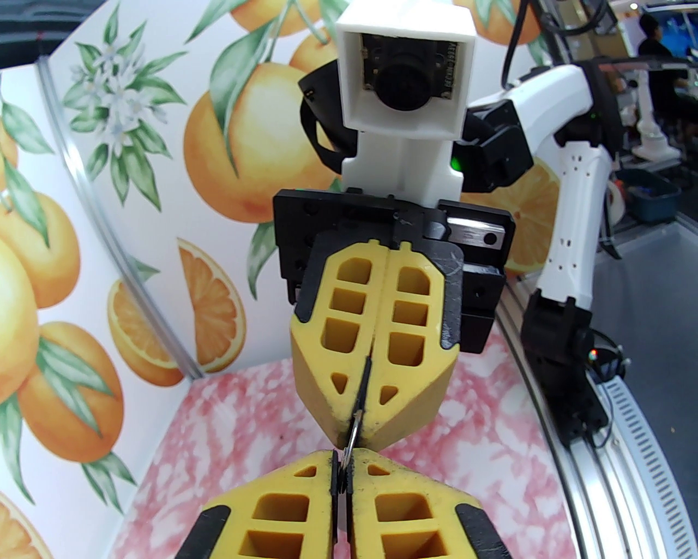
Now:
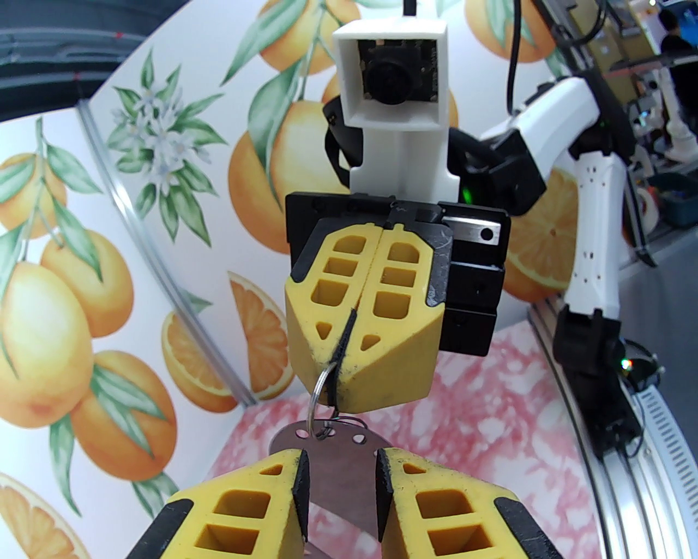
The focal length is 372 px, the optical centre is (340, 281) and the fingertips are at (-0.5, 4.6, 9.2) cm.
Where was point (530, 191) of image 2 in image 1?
[519, 165]
